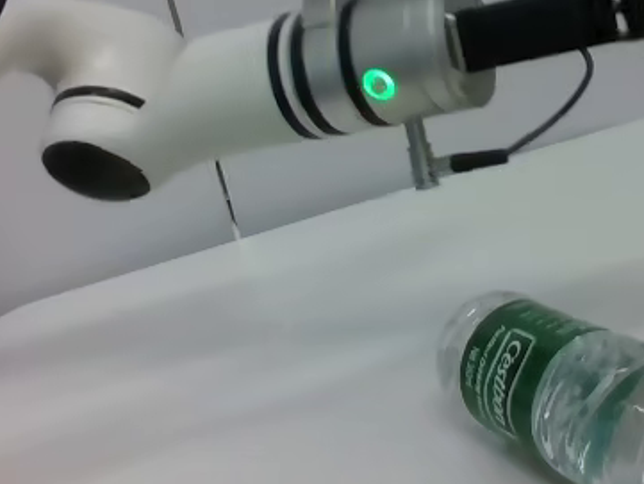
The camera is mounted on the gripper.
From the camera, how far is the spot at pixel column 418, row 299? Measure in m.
About 0.676 m from the camera.
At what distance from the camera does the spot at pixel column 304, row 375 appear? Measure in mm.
Maybe 609 mm.
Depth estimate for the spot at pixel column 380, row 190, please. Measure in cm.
That's 92.1 cm.
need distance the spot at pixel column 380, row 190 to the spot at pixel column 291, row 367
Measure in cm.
That's roughly 32.4 cm.
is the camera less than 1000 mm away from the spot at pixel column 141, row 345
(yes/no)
yes
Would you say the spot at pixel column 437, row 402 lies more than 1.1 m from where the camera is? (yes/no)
no
